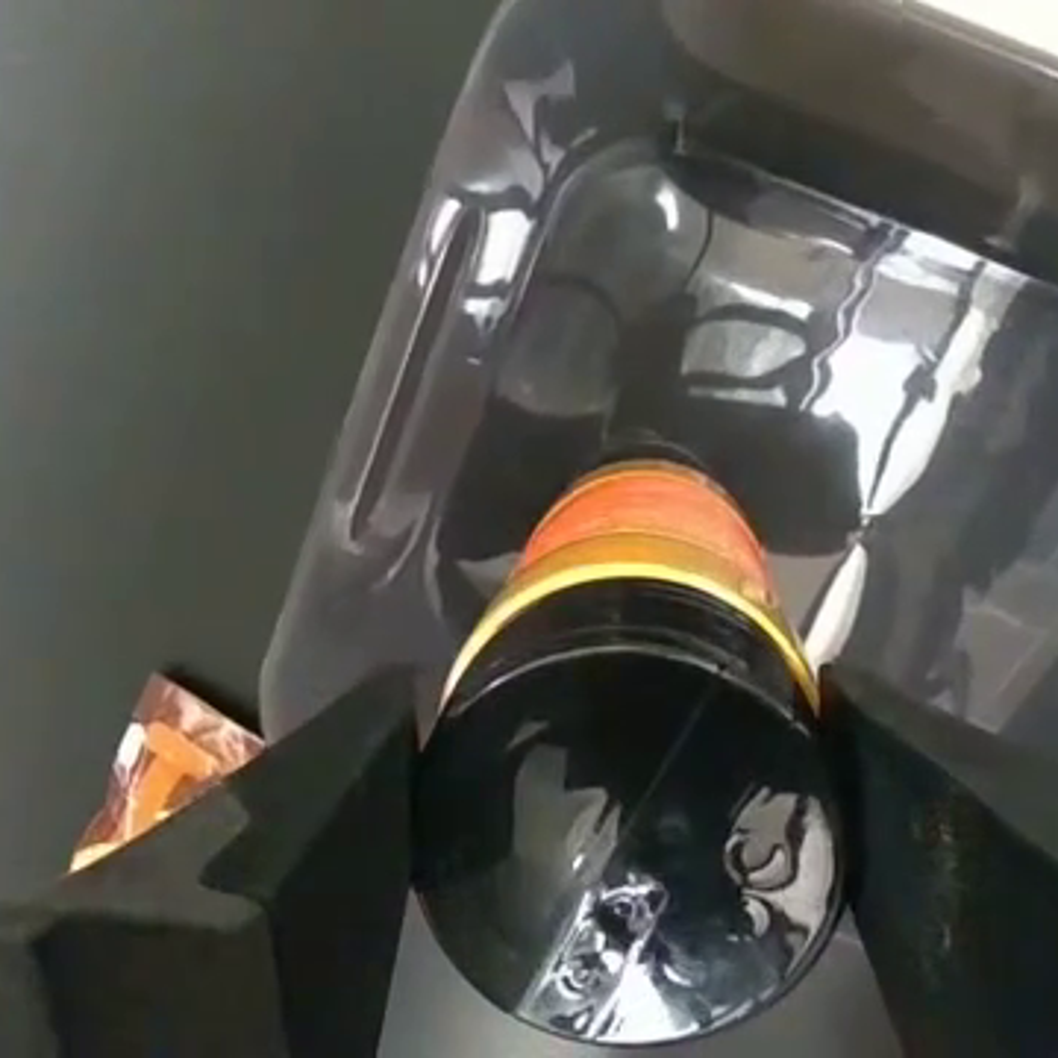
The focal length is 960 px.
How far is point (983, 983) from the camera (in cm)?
7.2
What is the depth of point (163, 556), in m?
0.229
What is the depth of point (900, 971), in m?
0.085
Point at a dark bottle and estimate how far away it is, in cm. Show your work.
Position in the image: (627, 812)
Edges: (417, 790), (811, 723)
Size in the image = √((811 − 417)² + (790 − 723)²) = 400 px
True size ≈ 3.8 cm
Depth = focal length × true size / size in the image = 960 × 3.8 / 400 = 9.1 cm
